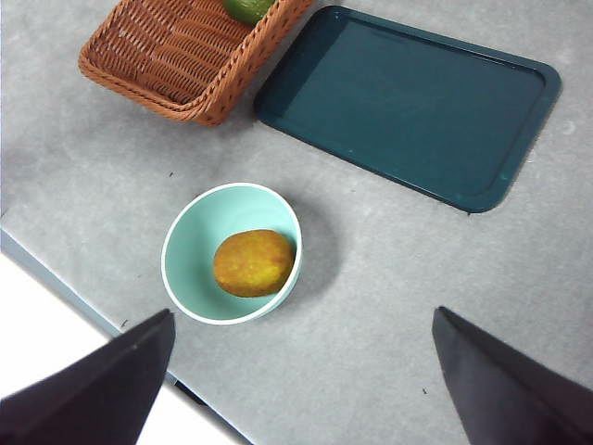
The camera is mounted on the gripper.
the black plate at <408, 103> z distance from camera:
41.2 centimetres.
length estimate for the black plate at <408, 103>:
27.2 centimetres.
